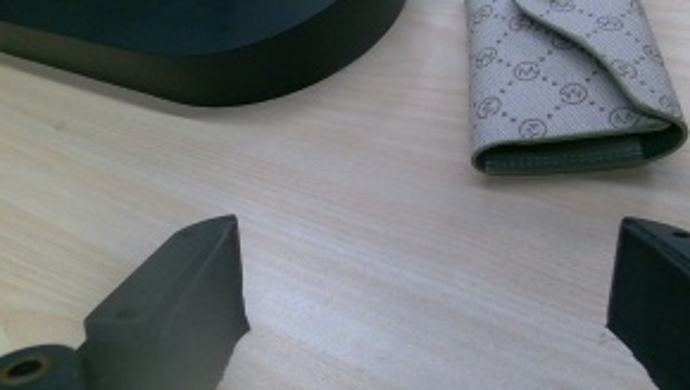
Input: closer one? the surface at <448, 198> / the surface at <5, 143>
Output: The surface at <448, 198>.
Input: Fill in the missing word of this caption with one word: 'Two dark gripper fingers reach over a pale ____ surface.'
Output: Wood-grain
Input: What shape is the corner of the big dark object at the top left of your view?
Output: Broad and rounded
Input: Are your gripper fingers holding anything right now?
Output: No, there is nothing between my gripper fingers.
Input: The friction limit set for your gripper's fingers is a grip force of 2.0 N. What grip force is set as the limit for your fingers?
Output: 2.0 N
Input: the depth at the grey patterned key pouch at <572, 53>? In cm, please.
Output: 17.0cm.
